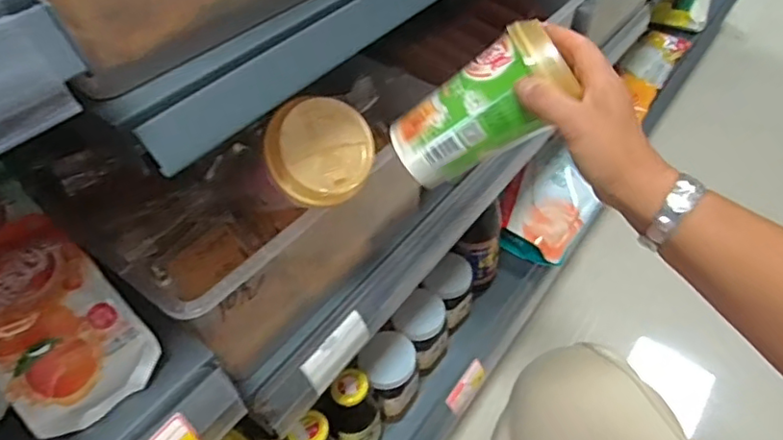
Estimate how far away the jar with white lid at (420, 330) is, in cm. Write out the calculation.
Edge pixels: (408, 297), (444, 356)
Actual span ≈ 9.4 cm
Apparent span = √((444 − 408)² + (356 − 297)²) = 69 px
Focal length ≈ 590 px
Distance from the camera = focal length × actual span / apparent span = 590 × 9.4 / 69 = 80.4 cm
